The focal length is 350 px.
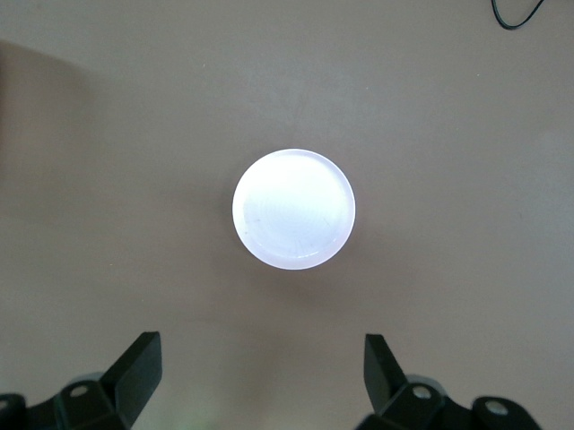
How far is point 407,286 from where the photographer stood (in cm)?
55.7

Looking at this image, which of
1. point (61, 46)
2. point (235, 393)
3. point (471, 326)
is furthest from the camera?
point (235, 393)

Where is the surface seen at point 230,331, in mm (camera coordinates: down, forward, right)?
(192, 582, -100)

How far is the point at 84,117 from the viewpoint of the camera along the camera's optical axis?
0.523m

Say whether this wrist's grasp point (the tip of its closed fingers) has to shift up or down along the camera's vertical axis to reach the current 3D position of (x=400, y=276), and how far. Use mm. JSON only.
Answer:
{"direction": "down", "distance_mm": 36}

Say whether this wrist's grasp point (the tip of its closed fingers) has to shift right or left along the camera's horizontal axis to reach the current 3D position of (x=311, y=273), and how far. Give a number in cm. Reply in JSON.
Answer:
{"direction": "right", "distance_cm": 4.7}

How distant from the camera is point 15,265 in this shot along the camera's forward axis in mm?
572

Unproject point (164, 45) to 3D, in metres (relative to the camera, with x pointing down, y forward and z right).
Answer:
(-0.249, 0.499, -0.181)

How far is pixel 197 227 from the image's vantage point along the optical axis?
1.803 ft

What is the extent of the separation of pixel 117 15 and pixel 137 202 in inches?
10.73

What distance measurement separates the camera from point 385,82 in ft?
1.639

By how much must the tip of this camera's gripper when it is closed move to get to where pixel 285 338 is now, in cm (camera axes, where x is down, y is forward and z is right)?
(14.4, 41.7, 0.5)

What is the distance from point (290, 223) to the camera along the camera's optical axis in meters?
0.538

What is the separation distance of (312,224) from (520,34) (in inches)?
15.64

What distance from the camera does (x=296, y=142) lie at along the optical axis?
520mm

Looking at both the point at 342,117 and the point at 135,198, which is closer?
the point at 342,117

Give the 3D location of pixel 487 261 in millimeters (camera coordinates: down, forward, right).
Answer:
(71, 545, 313)

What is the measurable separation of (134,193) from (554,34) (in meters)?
0.653

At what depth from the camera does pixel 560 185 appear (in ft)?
1.701

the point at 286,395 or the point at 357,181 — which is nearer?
the point at 357,181

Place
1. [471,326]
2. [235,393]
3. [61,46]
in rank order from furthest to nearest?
[235,393] → [471,326] → [61,46]

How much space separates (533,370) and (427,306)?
21.7 centimetres

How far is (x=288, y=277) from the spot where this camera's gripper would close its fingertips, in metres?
0.399

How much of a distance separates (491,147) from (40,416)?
0.577 meters

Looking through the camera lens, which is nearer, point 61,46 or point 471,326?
point 61,46

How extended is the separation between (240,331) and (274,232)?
0.597 ft

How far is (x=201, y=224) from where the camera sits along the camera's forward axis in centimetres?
54.9
